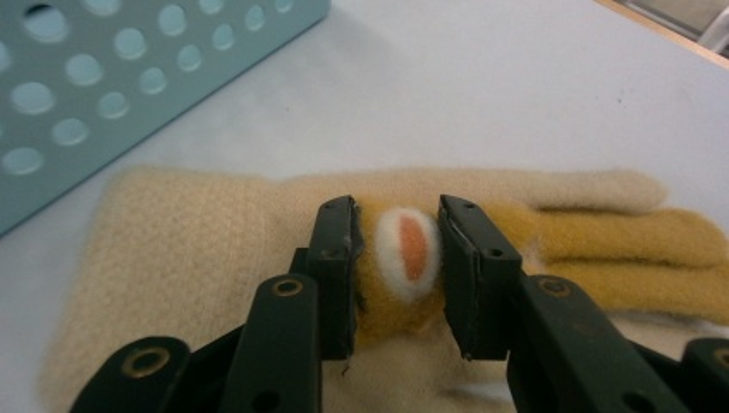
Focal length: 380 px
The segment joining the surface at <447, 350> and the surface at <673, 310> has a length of 7.3 cm.
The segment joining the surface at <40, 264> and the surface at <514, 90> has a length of 19.0 cm.
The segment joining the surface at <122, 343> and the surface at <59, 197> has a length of 7.0 cm.
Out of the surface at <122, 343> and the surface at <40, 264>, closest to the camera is the surface at <122, 343>.
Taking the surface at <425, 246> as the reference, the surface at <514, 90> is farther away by 7.7 cm.
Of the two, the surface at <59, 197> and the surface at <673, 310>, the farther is the surface at <59, 197>.
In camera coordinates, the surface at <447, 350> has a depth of 8.7 cm.
